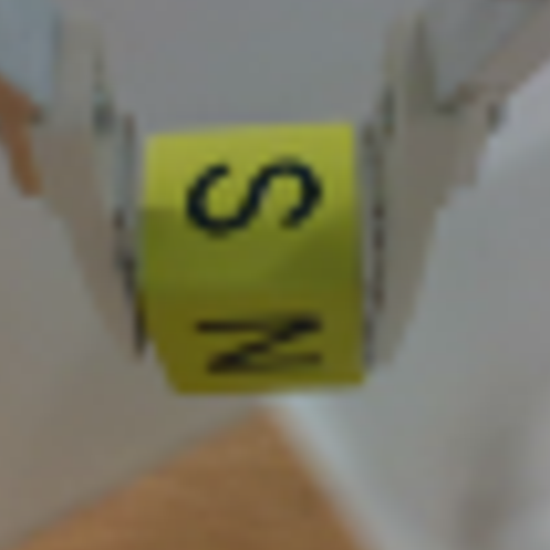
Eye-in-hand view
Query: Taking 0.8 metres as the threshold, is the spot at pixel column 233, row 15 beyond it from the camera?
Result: No.
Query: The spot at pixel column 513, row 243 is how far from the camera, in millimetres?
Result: 334 millimetres.
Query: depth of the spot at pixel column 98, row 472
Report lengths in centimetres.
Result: 38.8 centimetres.
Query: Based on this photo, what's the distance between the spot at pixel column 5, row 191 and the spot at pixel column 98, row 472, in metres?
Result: 0.114 metres.
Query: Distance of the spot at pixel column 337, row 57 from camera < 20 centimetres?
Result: No.
